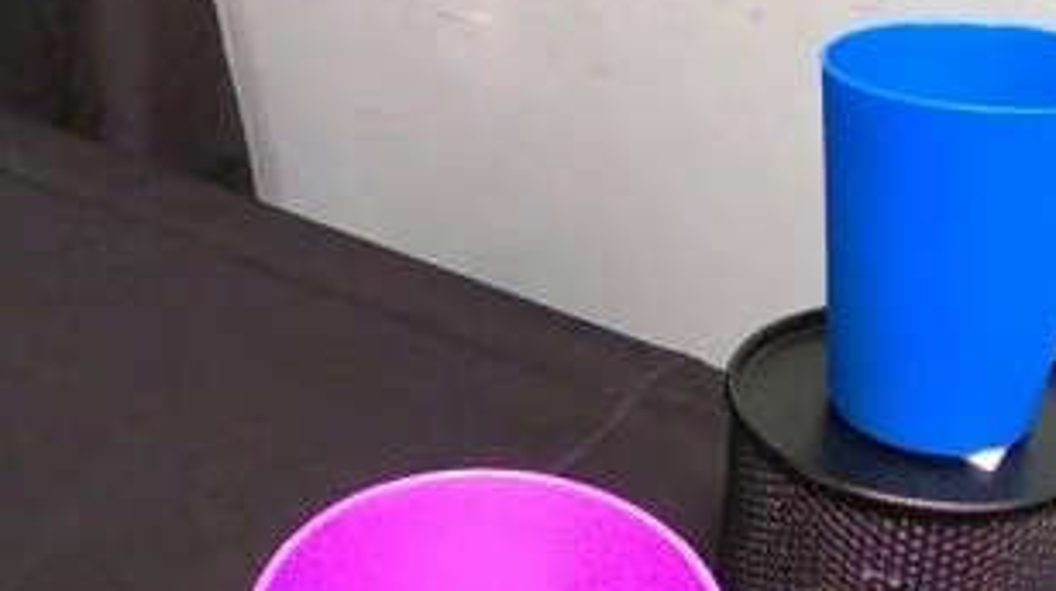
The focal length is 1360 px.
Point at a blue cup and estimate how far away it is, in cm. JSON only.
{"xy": [975, 132], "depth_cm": 25.3}
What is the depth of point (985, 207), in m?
0.260
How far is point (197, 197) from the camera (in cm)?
66.7
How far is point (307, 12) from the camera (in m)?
1.019
